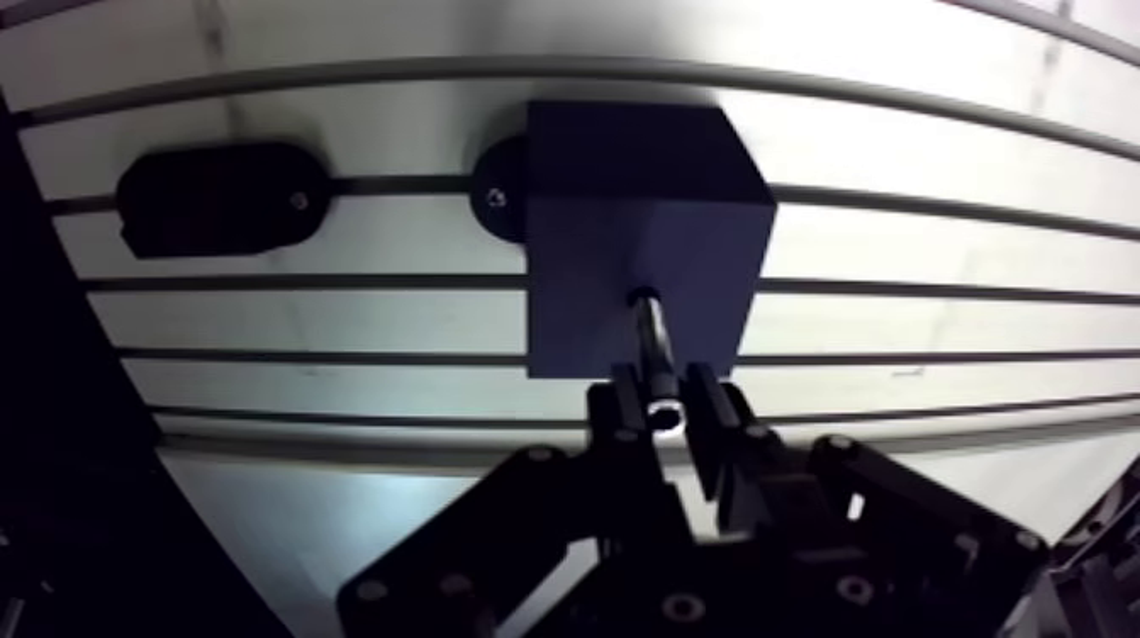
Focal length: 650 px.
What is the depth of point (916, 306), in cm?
30.1
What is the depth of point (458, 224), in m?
0.270
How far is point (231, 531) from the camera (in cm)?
42.8
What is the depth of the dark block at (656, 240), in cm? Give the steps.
Actual span ~ 7.3 cm
Opposite edges: (526, 240), (767, 240)
Span in the image = 767 - 526 = 241 px
Distance = focal length * actual span / span in the image = 650 * 7.3 / 241 = 19.7 cm
